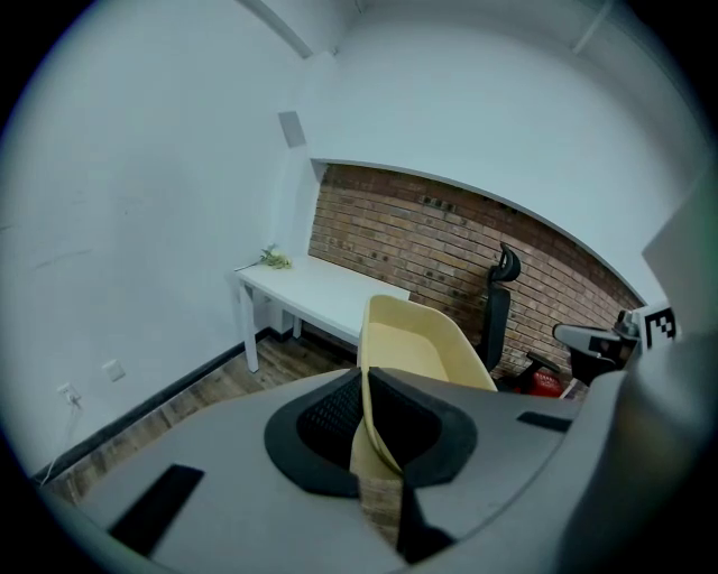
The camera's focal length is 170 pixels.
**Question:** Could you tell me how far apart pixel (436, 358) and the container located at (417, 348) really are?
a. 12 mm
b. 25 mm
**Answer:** b

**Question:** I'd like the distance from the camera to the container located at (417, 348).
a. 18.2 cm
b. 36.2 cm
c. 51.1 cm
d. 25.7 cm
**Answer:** a

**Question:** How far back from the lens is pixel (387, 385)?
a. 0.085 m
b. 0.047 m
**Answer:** a

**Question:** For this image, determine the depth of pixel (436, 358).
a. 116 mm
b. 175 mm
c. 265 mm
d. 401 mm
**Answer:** b

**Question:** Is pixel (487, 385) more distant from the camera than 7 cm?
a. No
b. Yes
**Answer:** b

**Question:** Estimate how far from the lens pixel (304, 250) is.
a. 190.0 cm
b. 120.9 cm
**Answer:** b

